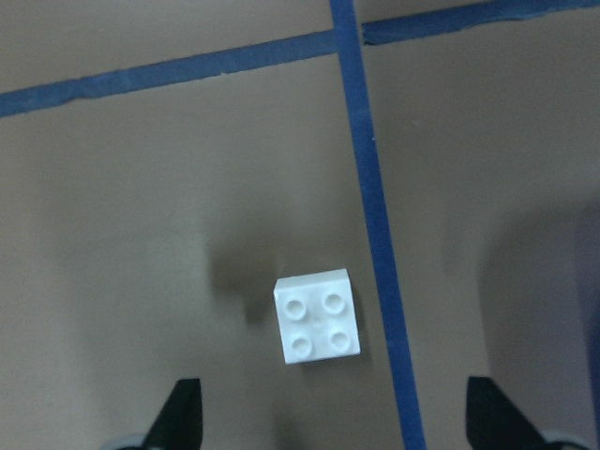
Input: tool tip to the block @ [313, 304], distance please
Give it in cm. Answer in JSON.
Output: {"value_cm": 3.3}
